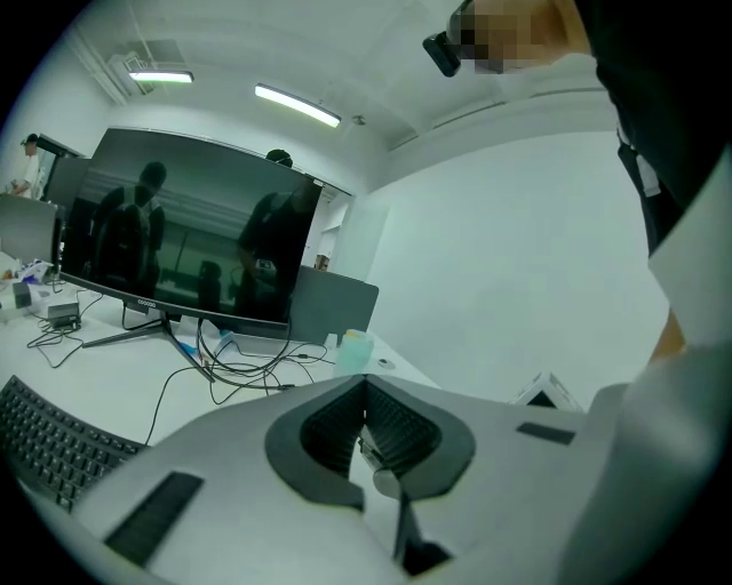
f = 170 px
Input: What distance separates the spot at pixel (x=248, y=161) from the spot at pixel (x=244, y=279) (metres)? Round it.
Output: Estimated: 0.26 m.
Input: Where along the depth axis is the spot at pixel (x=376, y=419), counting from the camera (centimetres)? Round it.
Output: Close to 9 cm.
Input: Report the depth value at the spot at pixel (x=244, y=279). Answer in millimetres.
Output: The depth is 311 mm.
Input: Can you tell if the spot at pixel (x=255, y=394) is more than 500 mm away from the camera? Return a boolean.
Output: False
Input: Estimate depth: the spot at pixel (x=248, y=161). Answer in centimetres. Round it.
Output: The spot at pixel (x=248, y=161) sits about 27 cm away.
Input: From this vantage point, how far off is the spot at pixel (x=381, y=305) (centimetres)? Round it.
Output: 193 cm or so.
